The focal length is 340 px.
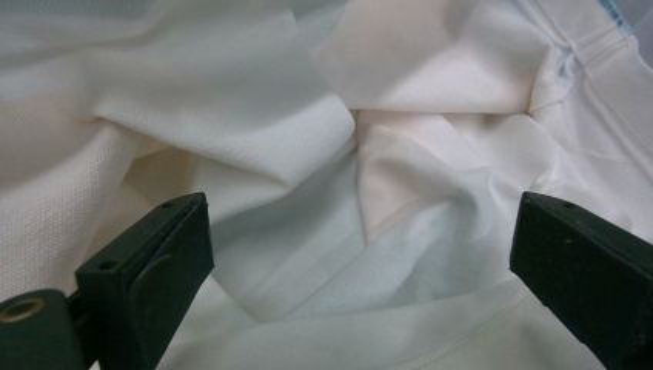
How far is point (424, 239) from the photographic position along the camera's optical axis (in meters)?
0.153

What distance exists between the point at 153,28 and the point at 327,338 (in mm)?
119

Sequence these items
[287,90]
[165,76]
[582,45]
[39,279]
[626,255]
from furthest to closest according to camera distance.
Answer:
[582,45] → [287,90] → [165,76] → [39,279] → [626,255]

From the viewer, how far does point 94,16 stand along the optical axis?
0.338 feet

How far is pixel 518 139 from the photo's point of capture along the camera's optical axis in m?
0.180

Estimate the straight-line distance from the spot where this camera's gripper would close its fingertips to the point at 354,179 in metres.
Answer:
0.069

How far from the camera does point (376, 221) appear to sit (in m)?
0.168

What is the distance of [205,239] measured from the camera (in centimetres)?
9.1

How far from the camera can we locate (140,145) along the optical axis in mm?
114

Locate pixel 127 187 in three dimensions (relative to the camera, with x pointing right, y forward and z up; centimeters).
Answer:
(-8.3, 13.8, -0.1)

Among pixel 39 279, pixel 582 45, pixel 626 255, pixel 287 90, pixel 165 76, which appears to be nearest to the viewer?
pixel 626 255

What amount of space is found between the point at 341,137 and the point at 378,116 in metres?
0.044

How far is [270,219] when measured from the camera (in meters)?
0.157

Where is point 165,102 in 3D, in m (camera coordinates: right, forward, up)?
(-0.053, 0.109, 0.027)

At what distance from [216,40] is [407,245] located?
0.383 feet

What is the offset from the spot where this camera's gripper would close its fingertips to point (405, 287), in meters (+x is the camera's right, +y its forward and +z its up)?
(0.025, 0.032, -0.037)

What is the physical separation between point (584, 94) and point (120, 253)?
223 mm

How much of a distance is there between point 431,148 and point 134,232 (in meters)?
0.148

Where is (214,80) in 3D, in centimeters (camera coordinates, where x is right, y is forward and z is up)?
(-4.1, 12.2, 3.8)

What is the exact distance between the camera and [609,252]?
0.064 metres

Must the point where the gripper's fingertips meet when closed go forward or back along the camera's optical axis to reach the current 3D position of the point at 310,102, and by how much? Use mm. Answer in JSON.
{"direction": "forward", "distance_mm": 31}

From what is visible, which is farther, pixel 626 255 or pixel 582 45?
pixel 582 45

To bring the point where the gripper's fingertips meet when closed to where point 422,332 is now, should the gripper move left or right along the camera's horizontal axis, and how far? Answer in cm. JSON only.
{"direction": "right", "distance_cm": 2.4}

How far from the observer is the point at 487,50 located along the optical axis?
184mm

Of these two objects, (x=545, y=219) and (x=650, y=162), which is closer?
(x=545, y=219)

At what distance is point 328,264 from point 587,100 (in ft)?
0.541

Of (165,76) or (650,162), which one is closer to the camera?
(165,76)
